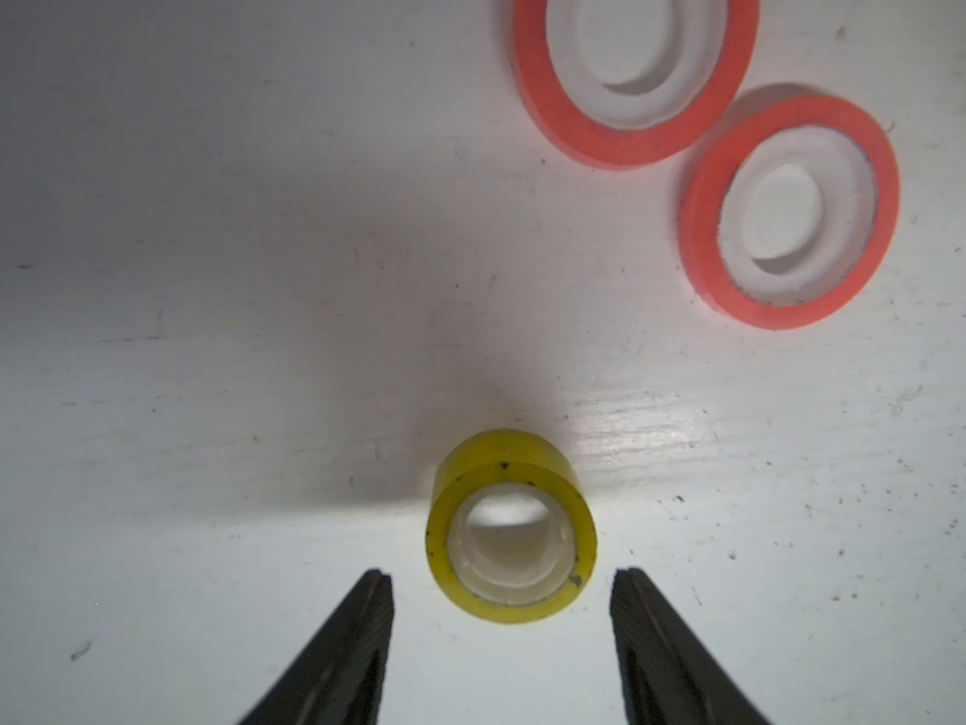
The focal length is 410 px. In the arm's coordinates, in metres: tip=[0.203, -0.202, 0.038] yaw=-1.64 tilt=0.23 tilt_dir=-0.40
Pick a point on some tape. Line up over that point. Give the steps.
Tape: at (494, 466)
Where the gripper would land: (499, 508)
Gap right in the picture ≈ -0.003 m
Gap up in the picture ≈ 0.023 m
Picture right, in the arm's axes = (cos(yaw), sin(yaw)) = (cos(-1.64), sin(-1.64)) = (-0.069, -0.998)
Picture up, in the arm's axes = (-sin(yaw), cos(yaw)) = (0.998, -0.069)
Move = gap right × picture right + gap up × picture up = -0.003 × (-0.069, -0.998) + 0.023 × (0.998, -0.069) = (0.023, 0.001) m
Goal = tip + move = (0.203, -0.202) + (0.023, 0.001) = (0.226, -0.201) m
Distance to move = √(0.023² + 0.001²) = 0.023 m
Lined up before the move (within 0.02 m)? 0.023 ≥ 0.02, so no
